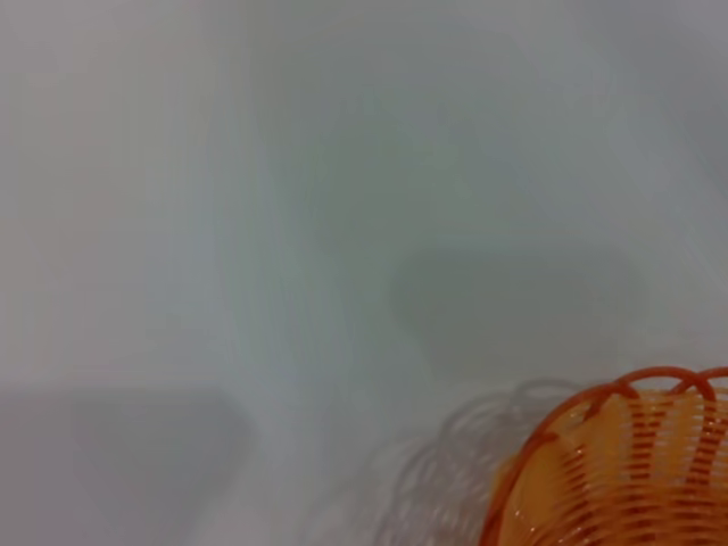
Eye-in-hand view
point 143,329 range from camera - 8 inches
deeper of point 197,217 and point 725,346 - Point 725,346
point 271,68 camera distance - 10 inches
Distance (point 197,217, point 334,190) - 2 inches
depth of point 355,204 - 10 inches
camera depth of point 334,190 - 10 inches
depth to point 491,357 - 9 inches
